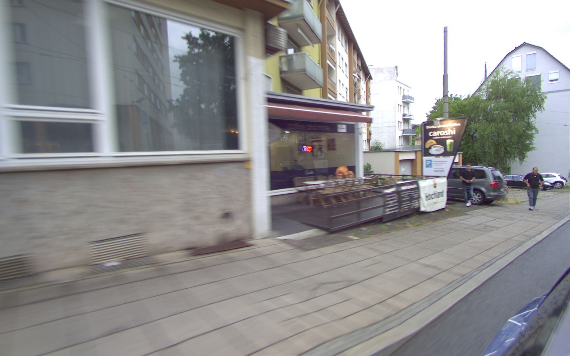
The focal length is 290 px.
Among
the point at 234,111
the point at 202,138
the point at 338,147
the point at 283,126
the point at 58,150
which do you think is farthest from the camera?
the point at 338,147

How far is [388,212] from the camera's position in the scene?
7.61 m

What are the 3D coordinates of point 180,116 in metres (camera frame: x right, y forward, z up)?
(-1.79, 5.22, 1.00)

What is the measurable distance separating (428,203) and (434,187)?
0.64m

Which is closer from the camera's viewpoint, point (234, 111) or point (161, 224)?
point (161, 224)

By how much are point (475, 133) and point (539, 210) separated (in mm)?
29367

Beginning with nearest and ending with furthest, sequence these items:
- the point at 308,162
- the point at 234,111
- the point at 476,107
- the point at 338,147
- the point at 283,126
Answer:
the point at 234,111 → the point at 283,126 → the point at 338,147 → the point at 308,162 → the point at 476,107

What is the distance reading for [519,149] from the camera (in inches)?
1252

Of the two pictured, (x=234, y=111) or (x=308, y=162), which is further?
(x=308, y=162)

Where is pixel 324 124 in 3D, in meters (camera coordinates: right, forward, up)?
(1.61, 10.94, 1.80)

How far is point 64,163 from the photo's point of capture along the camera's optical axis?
397 cm

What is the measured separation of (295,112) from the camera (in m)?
8.31

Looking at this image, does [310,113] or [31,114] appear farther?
[310,113]

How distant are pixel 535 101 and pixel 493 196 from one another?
27054mm

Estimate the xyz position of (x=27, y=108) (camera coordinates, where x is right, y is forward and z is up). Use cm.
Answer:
(-343, 398, 86)

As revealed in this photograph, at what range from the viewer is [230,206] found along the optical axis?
542 centimetres

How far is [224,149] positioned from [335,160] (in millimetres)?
8038

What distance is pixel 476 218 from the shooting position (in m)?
9.16

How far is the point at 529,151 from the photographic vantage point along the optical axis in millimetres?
36864

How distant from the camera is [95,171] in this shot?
13.2ft

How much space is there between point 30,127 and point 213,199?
105 inches

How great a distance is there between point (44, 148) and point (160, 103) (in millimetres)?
1769

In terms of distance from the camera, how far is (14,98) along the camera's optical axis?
3.89 metres
